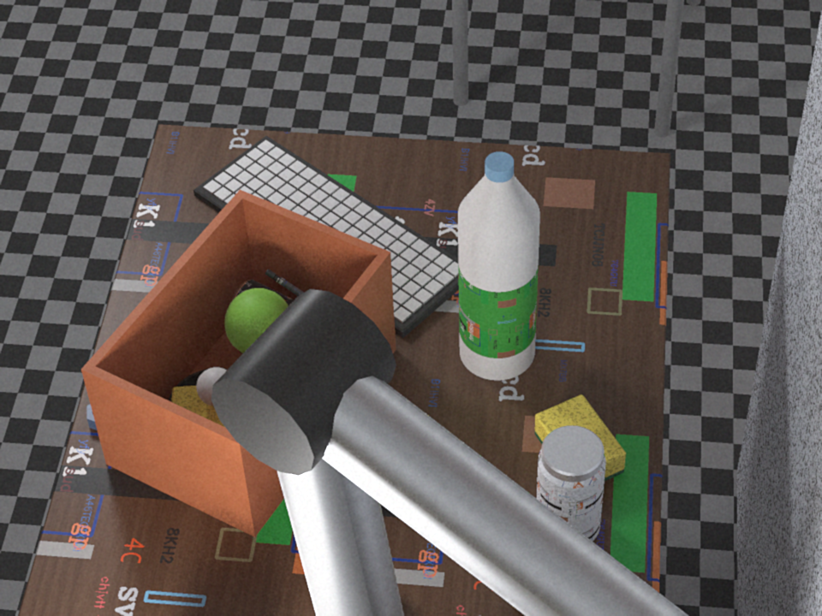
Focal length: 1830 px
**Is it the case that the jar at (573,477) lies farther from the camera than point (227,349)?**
no

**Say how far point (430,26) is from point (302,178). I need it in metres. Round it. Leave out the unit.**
1.3

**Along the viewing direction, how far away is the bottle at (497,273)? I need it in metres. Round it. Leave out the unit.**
2.0

